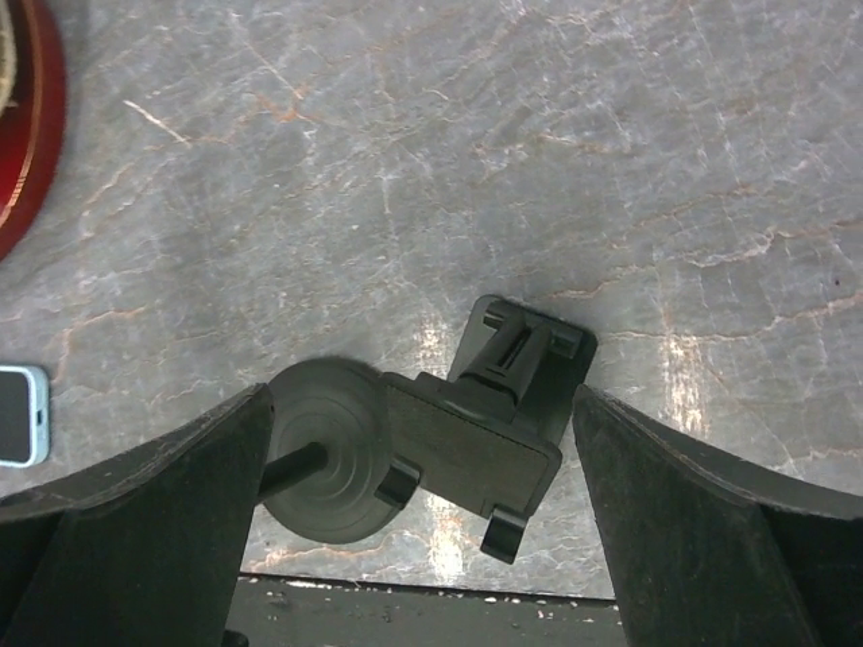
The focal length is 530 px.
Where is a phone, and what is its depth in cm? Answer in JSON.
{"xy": [22, 383], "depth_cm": 38.9}
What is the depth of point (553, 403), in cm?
27.9
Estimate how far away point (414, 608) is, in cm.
31.3
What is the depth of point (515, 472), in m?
0.188
